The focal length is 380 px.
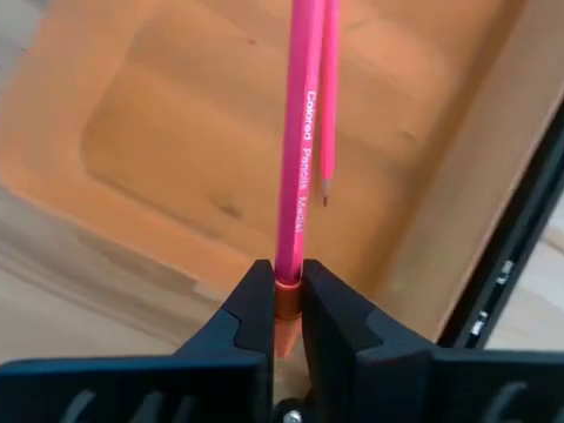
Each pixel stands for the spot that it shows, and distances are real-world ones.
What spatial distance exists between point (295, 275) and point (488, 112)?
0.176 m

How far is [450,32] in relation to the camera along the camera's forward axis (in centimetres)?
22.7

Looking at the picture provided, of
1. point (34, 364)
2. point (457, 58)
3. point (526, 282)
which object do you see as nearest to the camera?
point (34, 364)

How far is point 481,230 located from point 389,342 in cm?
13.7

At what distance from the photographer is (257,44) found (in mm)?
201

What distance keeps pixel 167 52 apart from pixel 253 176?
7.8cm

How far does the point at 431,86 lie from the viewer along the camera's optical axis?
8.95 inches

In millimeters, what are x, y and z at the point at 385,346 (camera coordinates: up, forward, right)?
(-22, 63, 17)

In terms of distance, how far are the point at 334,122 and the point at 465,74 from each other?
0.287ft

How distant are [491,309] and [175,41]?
23.2 centimetres

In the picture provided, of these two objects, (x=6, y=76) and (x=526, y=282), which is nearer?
(x=6, y=76)

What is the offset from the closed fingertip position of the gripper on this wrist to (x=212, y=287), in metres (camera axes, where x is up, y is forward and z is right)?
(-0.023, 0.097, -0.041)

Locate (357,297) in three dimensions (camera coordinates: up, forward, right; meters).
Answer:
(-0.018, 0.082, 0.016)

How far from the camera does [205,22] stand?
0.635 ft

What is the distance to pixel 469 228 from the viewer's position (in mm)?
186

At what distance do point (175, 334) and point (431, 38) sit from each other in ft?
0.726

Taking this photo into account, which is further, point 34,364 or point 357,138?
point 357,138

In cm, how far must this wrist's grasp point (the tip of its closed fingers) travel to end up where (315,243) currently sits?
10.9

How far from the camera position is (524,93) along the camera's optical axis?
0.199 m

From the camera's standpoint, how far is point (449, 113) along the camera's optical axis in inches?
9.09

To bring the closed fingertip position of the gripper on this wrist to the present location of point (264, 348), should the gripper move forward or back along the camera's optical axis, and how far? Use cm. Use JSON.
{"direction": "back", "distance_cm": 4.9}

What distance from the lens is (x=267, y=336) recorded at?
0.064 meters

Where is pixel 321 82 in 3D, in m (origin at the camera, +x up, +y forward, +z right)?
(0.070, 0.209, 0.021)

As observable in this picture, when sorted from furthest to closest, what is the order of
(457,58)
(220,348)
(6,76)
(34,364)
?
1. (457,58)
2. (6,76)
3. (220,348)
4. (34,364)

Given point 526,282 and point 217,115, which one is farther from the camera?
point 526,282

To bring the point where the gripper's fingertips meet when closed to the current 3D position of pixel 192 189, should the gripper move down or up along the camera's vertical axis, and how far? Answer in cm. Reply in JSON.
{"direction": "up", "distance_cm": 3.0}

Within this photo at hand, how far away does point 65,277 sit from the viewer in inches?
7.34
